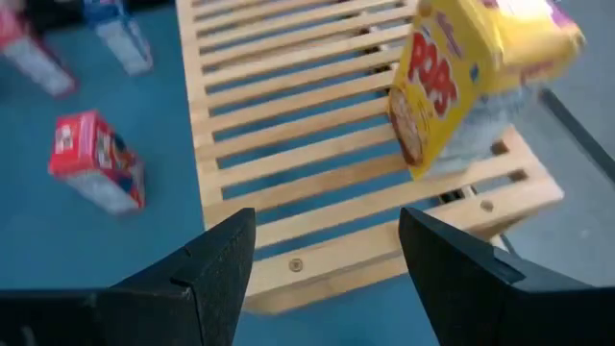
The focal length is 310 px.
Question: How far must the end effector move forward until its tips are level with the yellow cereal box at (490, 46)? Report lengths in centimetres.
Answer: ~4.8 cm

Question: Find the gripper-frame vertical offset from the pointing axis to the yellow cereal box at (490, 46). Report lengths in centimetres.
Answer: 5.9 cm up

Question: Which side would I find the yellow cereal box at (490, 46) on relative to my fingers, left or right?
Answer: right

